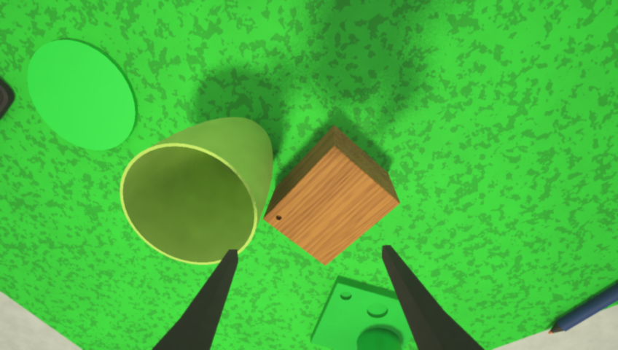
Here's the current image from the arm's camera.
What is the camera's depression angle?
65 deg
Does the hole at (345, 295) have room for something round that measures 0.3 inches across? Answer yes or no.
yes
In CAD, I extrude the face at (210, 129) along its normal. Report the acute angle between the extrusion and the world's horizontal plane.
3 deg
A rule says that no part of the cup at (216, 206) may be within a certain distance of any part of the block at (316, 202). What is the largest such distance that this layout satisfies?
0.4 inches
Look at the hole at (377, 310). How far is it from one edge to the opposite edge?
0.8 inches
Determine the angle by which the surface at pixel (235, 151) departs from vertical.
1 deg
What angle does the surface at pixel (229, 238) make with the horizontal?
88 deg
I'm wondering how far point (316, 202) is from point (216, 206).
3.0 inches
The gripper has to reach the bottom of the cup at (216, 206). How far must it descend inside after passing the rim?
3.9 inches
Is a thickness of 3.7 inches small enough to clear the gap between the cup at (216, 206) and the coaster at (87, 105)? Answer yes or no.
no
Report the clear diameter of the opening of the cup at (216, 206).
2.8 inches
